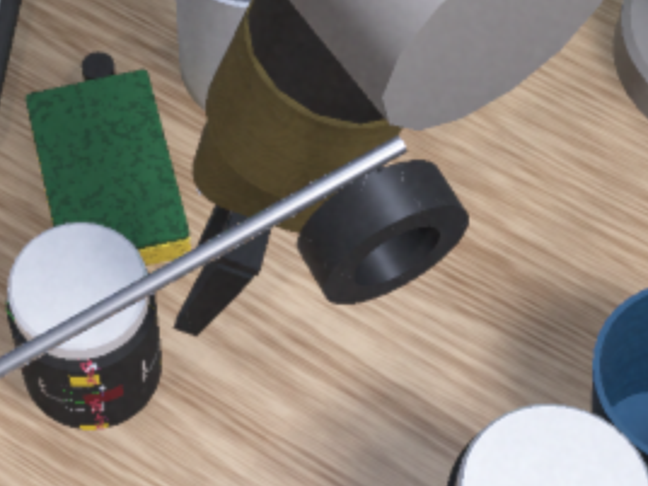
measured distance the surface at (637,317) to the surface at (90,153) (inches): 11.3
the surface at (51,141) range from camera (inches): 38.1
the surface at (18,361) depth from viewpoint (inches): 23.1
